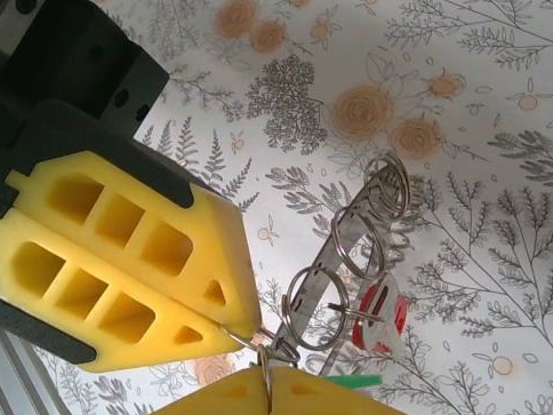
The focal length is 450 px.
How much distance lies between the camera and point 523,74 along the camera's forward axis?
0.268m

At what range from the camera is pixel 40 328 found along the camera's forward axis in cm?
9.8

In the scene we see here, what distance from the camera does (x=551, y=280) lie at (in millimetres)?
234

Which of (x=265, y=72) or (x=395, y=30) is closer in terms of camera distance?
(x=395, y=30)

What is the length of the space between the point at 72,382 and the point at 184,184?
0.309 metres

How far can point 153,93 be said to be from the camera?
15.6 centimetres

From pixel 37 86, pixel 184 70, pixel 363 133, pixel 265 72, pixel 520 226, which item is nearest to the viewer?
pixel 37 86

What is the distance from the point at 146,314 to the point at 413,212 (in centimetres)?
19.7

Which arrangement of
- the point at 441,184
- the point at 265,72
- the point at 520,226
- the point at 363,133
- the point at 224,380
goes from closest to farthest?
the point at 224,380 → the point at 520,226 → the point at 441,184 → the point at 363,133 → the point at 265,72

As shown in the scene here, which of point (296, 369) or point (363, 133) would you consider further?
point (363, 133)

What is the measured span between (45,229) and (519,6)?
301 mm

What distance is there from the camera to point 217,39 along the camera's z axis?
37.3 cm

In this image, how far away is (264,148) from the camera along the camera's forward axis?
1.068 feet

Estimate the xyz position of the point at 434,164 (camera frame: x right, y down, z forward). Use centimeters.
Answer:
(9.6, -2.6, 27.4)

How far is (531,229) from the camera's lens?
0.800 ft

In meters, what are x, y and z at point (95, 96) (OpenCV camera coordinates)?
(-0.055, -0.034, 0.135)

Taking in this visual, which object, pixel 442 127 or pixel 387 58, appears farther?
pixel 387 58

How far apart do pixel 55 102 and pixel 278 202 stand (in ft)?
0.725

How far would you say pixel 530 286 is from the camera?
23.7cm

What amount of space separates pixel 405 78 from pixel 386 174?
2.86 inches

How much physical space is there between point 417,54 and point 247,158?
0.135m

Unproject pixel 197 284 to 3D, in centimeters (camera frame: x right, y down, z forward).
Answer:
(-1.8, 1.8, 10.2)

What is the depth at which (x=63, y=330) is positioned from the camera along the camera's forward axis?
3.88 inches
